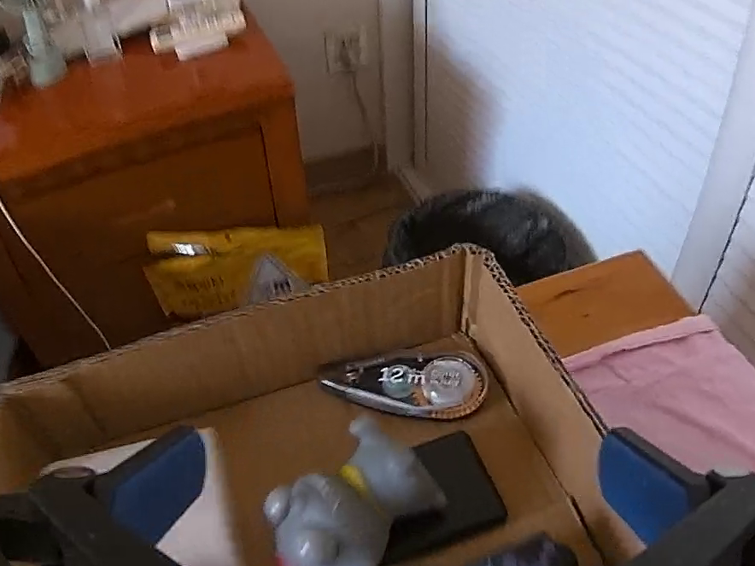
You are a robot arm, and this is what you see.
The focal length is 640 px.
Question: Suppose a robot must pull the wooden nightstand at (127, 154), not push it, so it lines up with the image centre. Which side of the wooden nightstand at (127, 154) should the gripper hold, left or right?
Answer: Right.

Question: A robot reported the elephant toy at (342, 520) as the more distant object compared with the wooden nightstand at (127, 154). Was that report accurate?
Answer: No.

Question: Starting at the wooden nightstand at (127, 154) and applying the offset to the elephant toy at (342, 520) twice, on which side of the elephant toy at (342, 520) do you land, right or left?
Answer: Right.

